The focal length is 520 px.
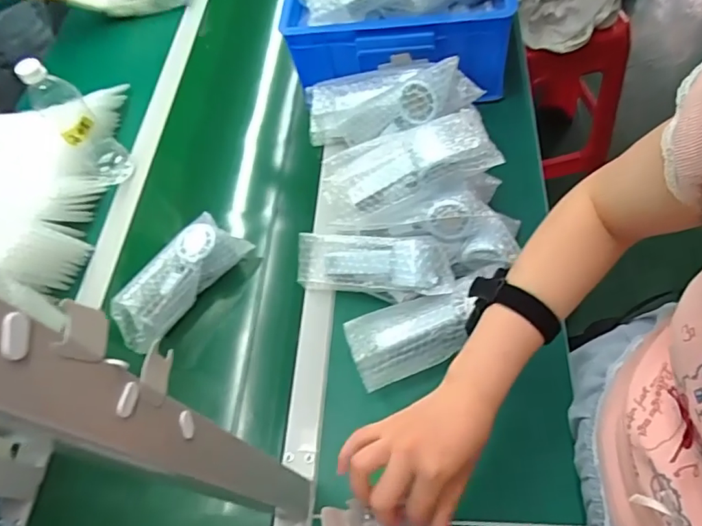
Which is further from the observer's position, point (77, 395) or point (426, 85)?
point (426, 85)

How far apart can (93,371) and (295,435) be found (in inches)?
16.43

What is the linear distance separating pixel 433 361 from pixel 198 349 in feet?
1.302

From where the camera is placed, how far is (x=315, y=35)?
757 millimetres

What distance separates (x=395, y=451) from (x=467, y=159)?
0.356 metres

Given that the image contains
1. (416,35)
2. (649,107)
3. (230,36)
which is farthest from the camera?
(649,107)

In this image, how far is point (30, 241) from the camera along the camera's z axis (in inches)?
28.12

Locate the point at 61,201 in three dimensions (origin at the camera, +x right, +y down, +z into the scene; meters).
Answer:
(-0.432, -0.091, 0.795)

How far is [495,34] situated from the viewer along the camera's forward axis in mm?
756

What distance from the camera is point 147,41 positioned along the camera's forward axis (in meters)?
1.103

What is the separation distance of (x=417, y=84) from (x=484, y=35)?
0.185m

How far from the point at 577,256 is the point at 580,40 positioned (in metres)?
0.927

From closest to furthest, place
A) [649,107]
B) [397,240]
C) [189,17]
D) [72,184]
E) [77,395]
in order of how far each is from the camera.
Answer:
1. [77,395]
2. [397,240]
3. [72,184]
4. [189,17]
5. [649,107]

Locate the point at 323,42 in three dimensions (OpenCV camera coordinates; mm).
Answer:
(-40, -326, 766)

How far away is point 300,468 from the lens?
0.600 metres

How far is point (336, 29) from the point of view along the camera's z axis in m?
0.746

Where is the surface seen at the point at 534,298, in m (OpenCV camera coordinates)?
(0.153, 0.030, 0.422)

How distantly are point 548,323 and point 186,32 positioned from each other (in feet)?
3.183

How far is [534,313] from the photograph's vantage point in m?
0.423

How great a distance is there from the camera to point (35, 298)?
26.66 inches

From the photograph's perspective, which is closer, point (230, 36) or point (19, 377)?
point (19, 377)

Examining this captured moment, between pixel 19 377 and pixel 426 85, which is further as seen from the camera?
pixel 426 85

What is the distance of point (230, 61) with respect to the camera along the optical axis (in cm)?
126.7
